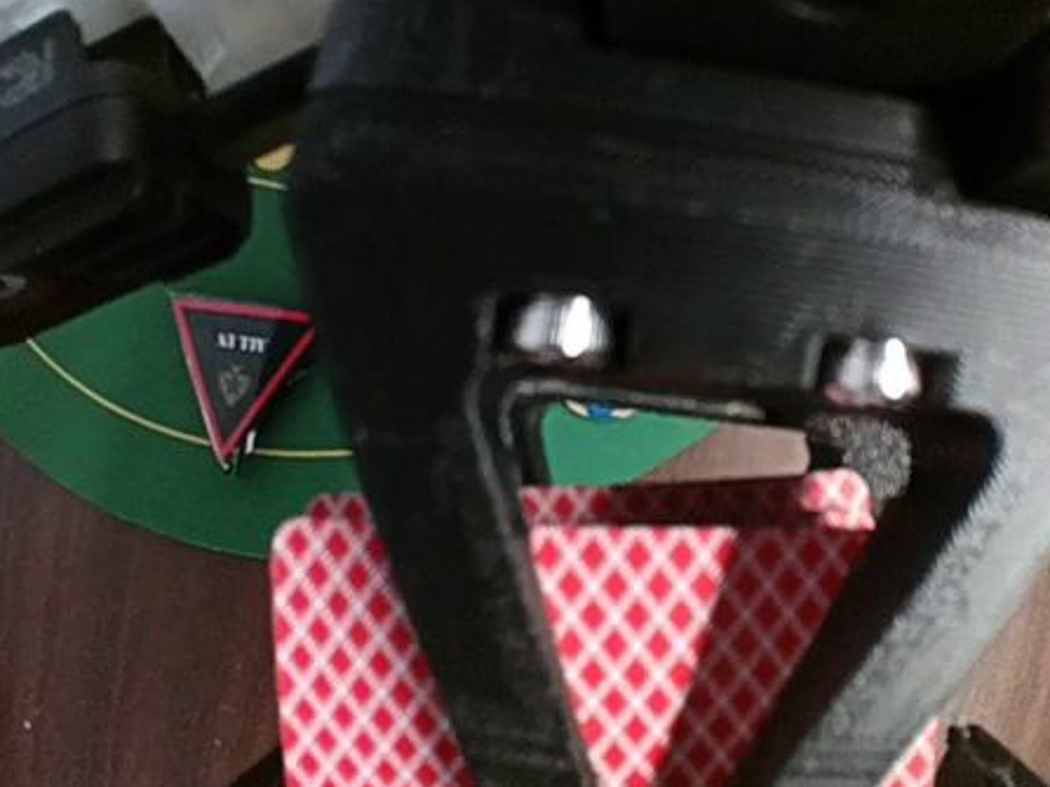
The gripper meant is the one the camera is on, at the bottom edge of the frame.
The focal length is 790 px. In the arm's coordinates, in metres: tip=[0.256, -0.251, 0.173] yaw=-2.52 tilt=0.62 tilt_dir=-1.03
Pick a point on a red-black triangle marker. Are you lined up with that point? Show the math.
Red-black triangle marker: pixel (243, 374)
Spot straight below the gripper: (644, 776)
Gap right in the image ≈ -0.125 m
Gap up in the image ≈ 0.076 m
Image right, in the arm's axes = (cos(yaw), sin(yaw)) = (cos(-2.52), sin(-2.52)) = (-0.813, -0.582)
Image up, in the arm's axes = (-sin(yaw), cos(yaw)) = (0.582, -0.813)
Move = gap right * image right + gap up * image up = -0.125 * (-0.813, -0.582) + 0.076 * (0.582, -0.813) = (0.146, 0.011) m
Goal = tip + move = (0.256, -0.251) + (0.146, 0.011) = (0.402, -0.240) m
Length of the move = sqrt(0.146^2 + 0.011^2) = 0.146 m
Lined up (within 0.02 m)? 0.146 >= 0.02, so no
